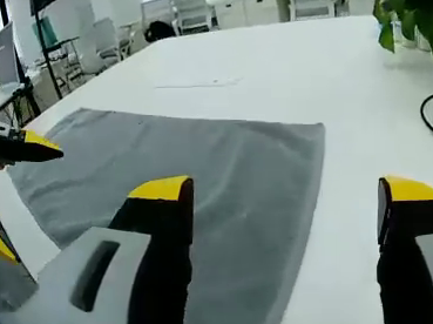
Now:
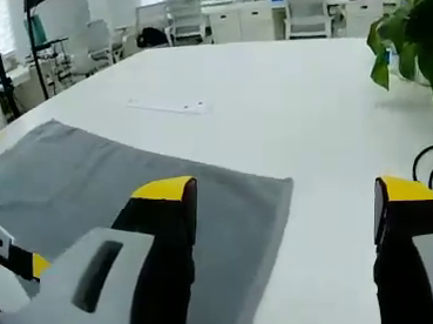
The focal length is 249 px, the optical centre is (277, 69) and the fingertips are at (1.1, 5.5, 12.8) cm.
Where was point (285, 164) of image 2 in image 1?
[314, 115]
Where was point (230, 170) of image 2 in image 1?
[267, 124]
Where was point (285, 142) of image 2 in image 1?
[311, 99]
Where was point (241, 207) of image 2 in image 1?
[282, 150]
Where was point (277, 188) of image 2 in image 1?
[311, 132]
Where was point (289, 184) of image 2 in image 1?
[321, 129]
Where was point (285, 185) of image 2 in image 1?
[318, 130]
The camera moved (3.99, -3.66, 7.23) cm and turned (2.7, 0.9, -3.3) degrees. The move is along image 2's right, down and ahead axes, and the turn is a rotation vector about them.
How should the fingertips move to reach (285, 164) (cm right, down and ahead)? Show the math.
Same point in image 1: (314, 115)
Lens distortion: too large to triangulate
Depth ≈ 33.6 cm
Right of the camera ≈ 1.2 cm
Down from the camera ≈ 13.6 cm
Offset = (right, down, depth) - fingertips = (1.2, 13.6, 33.6) - (1.1, 5.5, 12.8) = (0.1, 8.1, 20.8) cm
Between the fingers? no
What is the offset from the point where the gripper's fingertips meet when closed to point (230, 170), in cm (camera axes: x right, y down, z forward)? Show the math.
Same point in image 1: (267, 124)
Lens distortion: too large to triangulate
Depth ≈ 33.1 cm
Right of the camera ≈ -6.7 cm
Down from the camera ≈ 14.6 cm
Offset = (right, down, depth) - fingertips = (-6.7, 14.6, 33.1) - (1.1, 5.5, 12.8) = (-7.8, 9.1, 20.3) cm
Between the fingers? no
